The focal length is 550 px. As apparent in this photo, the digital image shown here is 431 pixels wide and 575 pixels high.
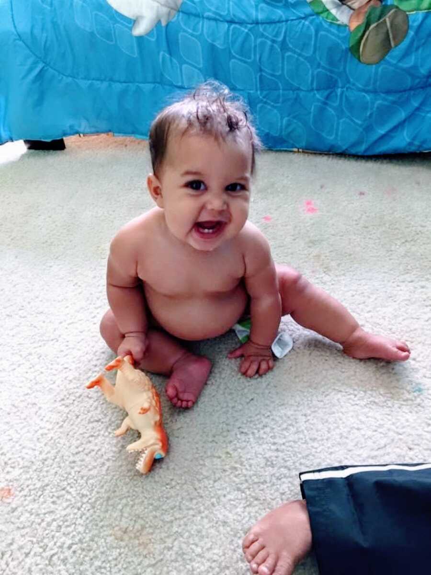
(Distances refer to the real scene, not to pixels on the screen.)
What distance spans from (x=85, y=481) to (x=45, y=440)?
0.09 meters

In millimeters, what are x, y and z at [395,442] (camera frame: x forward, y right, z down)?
(674, 222, 190)

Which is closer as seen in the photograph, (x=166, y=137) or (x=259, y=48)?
(x=166, y=137)

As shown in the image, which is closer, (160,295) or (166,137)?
(166,137)

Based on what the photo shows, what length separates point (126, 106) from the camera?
1.35 m

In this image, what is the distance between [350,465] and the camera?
0.61 m

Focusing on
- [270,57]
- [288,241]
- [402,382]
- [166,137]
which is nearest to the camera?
[166,137]

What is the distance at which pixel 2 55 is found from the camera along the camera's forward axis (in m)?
1.34

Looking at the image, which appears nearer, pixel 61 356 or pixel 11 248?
pixel 61 356

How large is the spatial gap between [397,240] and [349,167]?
0.33 metres

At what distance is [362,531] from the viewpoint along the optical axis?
529 millimetres

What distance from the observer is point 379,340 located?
777mm

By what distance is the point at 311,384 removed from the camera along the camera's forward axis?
0.76 m

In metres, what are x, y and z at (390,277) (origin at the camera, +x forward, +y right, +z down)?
(0.93, 0.30, -0.02)

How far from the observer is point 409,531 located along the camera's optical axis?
515 mm

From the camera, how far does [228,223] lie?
64cm

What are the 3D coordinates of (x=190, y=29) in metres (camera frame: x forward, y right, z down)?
(1.25, -0.06, -0.59)

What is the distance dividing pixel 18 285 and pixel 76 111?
23.4 inches

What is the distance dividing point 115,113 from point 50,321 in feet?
2.25

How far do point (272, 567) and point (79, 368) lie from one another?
394mm

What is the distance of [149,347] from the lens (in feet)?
2.57

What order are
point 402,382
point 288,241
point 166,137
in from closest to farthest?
point 166,137 < point 402,382 < point 288,241

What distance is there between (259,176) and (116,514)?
857 mm
